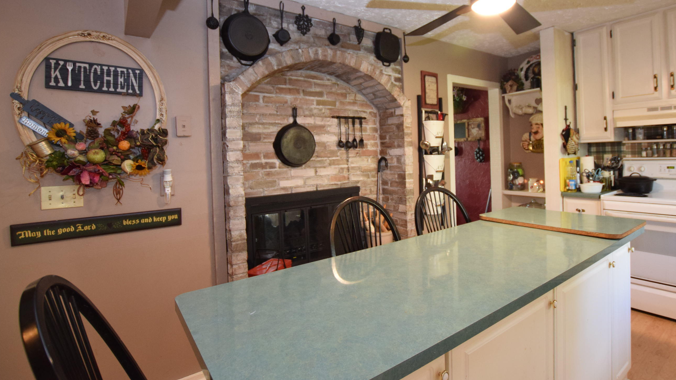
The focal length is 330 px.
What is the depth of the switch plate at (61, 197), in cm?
162.2
